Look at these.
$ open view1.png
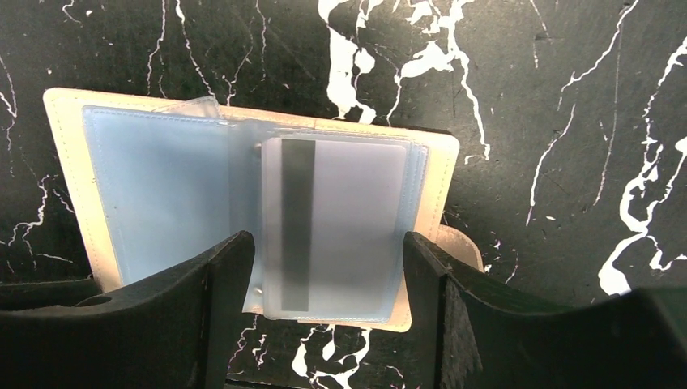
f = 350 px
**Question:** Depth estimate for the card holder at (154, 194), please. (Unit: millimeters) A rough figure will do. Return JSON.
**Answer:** {"answer_mm": 150}

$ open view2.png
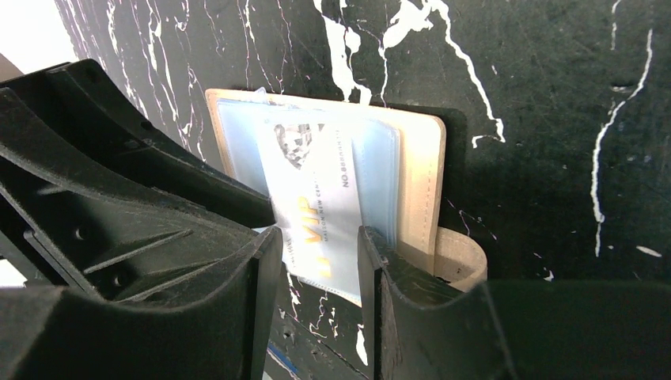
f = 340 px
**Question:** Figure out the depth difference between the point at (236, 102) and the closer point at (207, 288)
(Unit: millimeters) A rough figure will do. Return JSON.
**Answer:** {"answer_mm": 108}

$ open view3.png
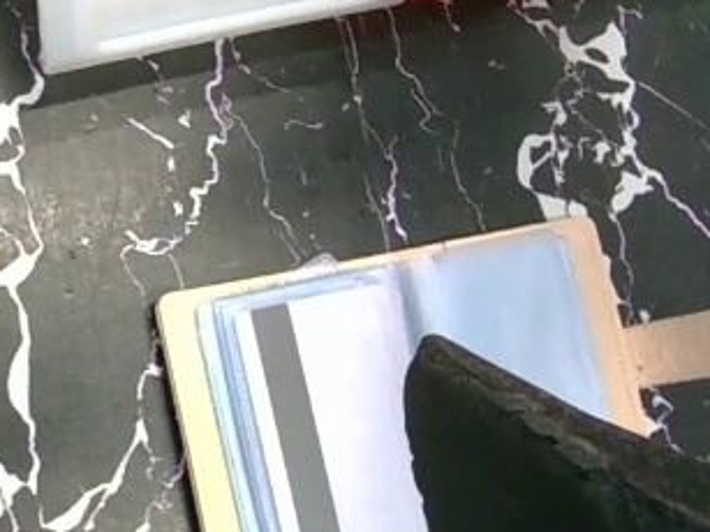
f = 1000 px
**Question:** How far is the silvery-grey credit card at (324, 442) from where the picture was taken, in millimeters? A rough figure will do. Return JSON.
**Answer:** {"answer_mm": 312}

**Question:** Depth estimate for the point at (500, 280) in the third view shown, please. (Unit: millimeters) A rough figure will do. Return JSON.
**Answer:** {"answer_mm": 351}

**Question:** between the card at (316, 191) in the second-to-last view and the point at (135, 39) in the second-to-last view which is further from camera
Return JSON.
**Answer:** {"answer": "point at (135, 39) in the second-to-last view"}

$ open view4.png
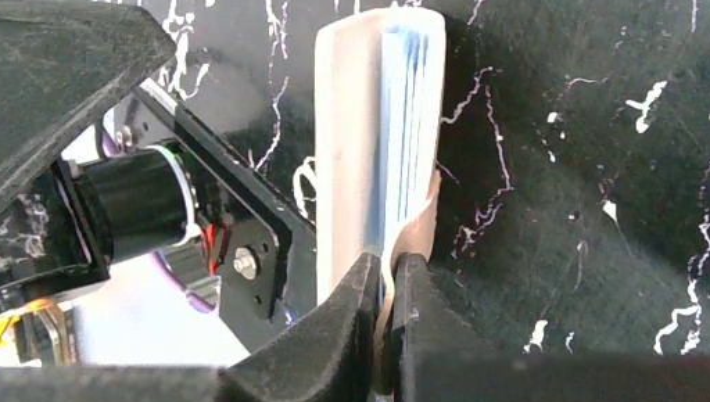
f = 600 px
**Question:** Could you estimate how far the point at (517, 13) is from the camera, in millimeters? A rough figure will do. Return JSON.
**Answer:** {"answer_mm": 187}

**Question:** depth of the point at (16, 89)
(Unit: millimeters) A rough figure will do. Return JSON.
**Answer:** {"answer_mm": 128}

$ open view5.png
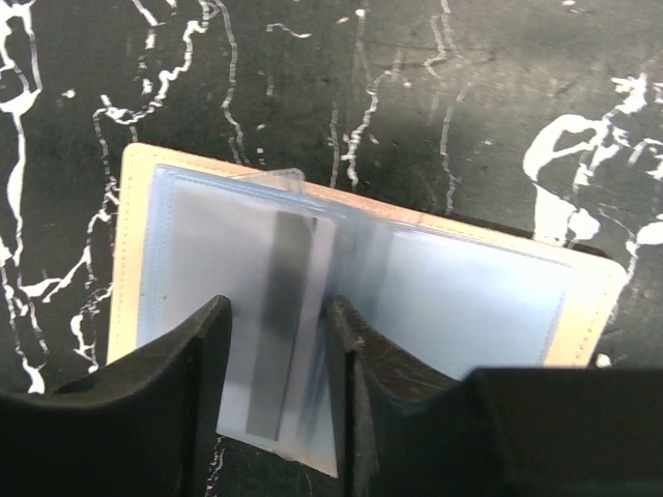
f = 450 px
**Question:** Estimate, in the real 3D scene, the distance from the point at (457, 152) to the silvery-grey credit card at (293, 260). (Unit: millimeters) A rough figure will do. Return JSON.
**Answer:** {"answer_mm": 61}

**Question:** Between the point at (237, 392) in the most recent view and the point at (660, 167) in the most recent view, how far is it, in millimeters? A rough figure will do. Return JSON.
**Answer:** {"answer_mm": 151}

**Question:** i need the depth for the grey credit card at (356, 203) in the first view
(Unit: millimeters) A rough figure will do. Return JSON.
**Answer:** {"answer_mm": 150}

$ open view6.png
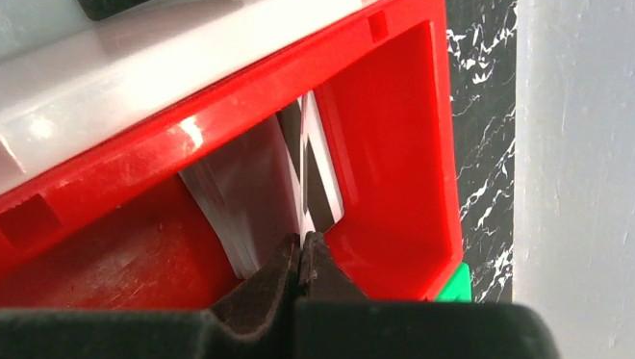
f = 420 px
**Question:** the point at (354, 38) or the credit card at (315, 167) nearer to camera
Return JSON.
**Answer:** {"answer": "point at (354, 38)"}

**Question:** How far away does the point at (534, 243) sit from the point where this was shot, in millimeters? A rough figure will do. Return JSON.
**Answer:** {"answer_mm": 495}

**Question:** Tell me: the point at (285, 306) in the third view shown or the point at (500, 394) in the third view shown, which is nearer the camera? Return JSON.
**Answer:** {"answer": "point at (500, 394) in the third view shown"}

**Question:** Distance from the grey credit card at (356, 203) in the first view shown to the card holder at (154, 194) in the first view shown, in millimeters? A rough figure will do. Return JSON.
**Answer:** {"answer_mm": 87}

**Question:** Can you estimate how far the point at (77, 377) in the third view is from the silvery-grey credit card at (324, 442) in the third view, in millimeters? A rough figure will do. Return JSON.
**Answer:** {"answer_mm": 78}

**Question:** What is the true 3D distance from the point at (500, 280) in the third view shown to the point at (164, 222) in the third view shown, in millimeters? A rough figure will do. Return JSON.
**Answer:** {"answer_mm": 114}

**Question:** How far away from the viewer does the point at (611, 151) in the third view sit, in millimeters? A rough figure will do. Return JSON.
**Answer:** {"answer_mm": 386}

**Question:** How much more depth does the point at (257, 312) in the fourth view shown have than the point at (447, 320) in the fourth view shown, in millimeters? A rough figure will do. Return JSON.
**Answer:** {"answer_mm": 275}

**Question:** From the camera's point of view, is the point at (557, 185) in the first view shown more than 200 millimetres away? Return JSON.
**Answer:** {"answer": false}

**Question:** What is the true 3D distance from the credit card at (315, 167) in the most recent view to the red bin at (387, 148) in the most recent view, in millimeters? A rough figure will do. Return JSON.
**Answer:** {"answer_mm": 37}

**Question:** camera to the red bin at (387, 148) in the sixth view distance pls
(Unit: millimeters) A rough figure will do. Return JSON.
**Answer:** {"answer_mm": 167}

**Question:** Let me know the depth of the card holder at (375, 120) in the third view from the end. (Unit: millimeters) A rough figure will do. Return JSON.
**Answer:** {"answer_mm": 167}

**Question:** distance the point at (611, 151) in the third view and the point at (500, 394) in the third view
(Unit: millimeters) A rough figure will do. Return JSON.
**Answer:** {"answer_mm": 279}

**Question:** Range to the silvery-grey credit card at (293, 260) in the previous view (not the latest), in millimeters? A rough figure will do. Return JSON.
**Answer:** {"answer_mm": 150}

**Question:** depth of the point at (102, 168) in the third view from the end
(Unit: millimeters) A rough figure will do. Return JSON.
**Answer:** {"answer_mm": 355}

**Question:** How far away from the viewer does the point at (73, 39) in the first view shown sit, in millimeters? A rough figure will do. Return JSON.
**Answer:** {"answer_mm": 129}

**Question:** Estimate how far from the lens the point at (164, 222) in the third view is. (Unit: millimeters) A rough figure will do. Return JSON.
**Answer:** {"answer_mm": 311}

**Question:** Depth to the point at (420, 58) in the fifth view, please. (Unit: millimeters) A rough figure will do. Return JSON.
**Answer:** {"answer_mm": 132}

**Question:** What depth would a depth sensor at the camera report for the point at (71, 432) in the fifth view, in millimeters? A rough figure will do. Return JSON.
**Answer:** {"answer_mm": 45}

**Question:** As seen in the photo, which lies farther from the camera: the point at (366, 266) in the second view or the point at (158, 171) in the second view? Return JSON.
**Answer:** {"answer": "point at (158, 171) in the second view"}

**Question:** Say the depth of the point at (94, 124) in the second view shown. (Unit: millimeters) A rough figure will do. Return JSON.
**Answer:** {"answer_mm": 162}

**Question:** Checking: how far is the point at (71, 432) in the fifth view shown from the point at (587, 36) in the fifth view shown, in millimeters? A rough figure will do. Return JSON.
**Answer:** {"answer_mm": 144}

